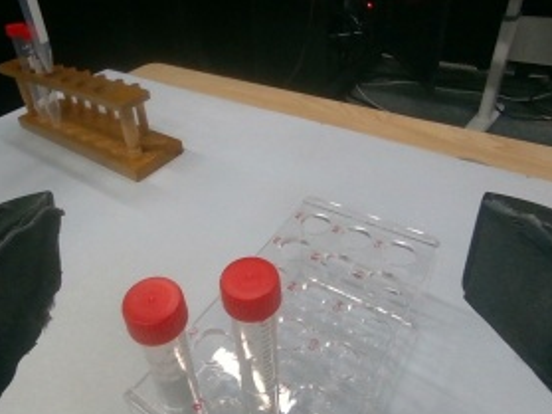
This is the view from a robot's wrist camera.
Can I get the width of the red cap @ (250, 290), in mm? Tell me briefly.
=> The red cap @ (250, 290) is approximately 19 mm in width.
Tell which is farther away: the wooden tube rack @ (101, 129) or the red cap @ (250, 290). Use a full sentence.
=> Between the wooden tube rack @ (101, 129) and the red cap @ (250, 290), the more distant from the lens is the wooden tube rack.
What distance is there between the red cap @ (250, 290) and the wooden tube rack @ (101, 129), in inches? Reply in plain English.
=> Straight-line distance, the red cap @ (250, 290) to the wooden tube rack @ (101, 129): 15.9 in.
